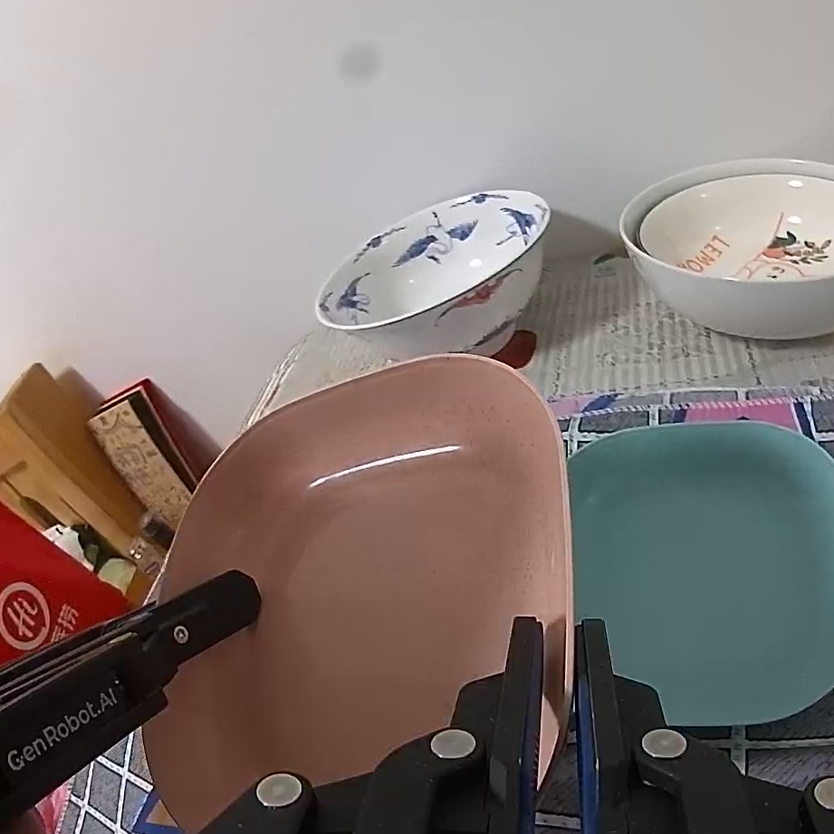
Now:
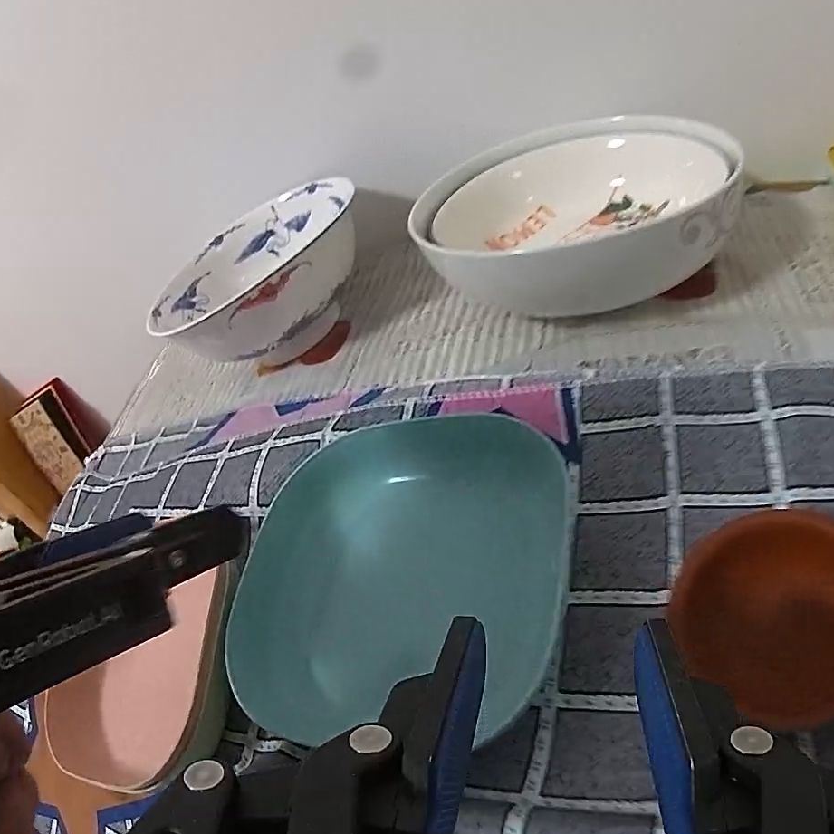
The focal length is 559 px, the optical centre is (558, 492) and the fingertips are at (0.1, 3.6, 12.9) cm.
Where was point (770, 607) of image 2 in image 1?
out of view
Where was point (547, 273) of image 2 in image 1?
[768, 302]
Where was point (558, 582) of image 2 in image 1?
out of view
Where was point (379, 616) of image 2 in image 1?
[670, 598]
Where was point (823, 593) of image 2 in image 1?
out of view
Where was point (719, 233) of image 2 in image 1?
out of view
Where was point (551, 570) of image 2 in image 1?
out of view
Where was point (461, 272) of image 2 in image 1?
[688, 290]
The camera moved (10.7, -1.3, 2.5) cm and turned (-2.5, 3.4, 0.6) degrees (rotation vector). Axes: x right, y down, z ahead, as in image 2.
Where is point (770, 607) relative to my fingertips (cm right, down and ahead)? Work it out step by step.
In image 1: out of view, so can't triangulate
Depth ≈ 17.0 cm
Right of the camera ≈ 6.9 cm
Down from the camera ≈ 3.7 cm
From the fingertips = (right, down, depth) - fingertips = (6.9, 3.7, 17.0) - (0.1, 3.6, 12.9) = (6.8, 0.1, 4.1) cm
If I closed now, would that point be between the fingertips? no
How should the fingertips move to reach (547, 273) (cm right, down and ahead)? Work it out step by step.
In image 1: (768, 302)
Lens distortion: too large to triangulate
Depth ≈ 24.1 cm
Right of the camera ≈ -0.5 cm
Down from the camera ≈ -10.0 cm
From the fingertips = (right, down, depth) - fingertips = (-0.5, -10.0, 24.1) - (0.1, 3.6, 12.9) = (-0.6, -13.6, 11.2) cm
If I closed now, would that point be between the fingertips? no
